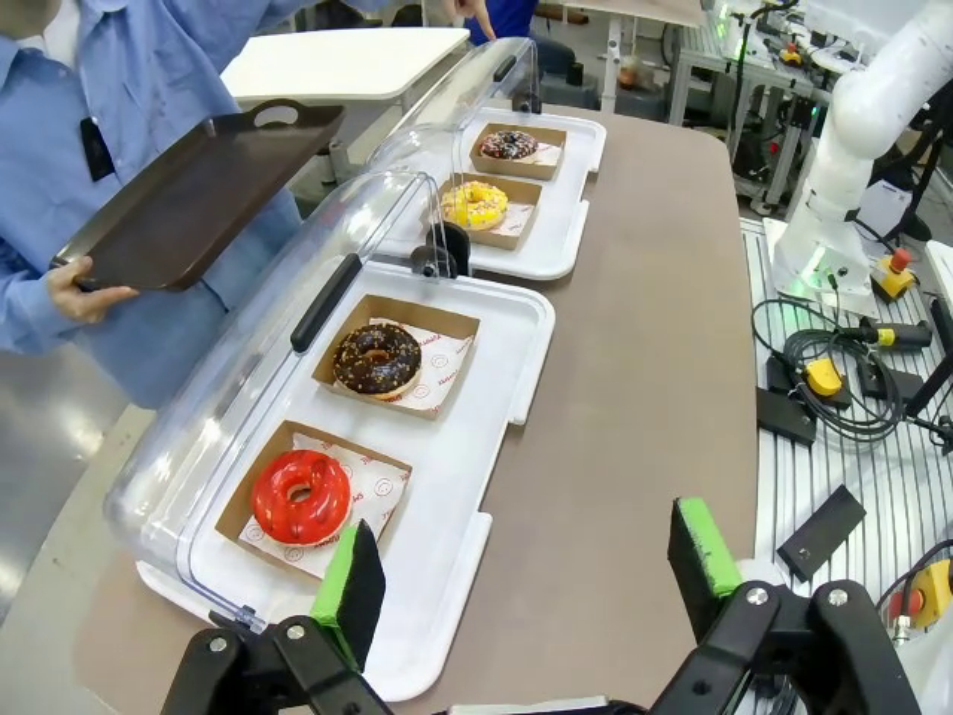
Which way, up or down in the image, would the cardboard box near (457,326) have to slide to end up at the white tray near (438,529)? down
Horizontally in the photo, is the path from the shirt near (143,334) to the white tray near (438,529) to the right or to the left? right
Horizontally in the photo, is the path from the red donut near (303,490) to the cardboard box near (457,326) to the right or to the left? right
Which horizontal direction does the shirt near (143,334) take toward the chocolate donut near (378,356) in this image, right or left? right
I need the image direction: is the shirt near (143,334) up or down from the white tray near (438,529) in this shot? up
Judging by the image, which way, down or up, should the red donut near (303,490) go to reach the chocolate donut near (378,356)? up
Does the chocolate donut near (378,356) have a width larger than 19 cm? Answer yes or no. no
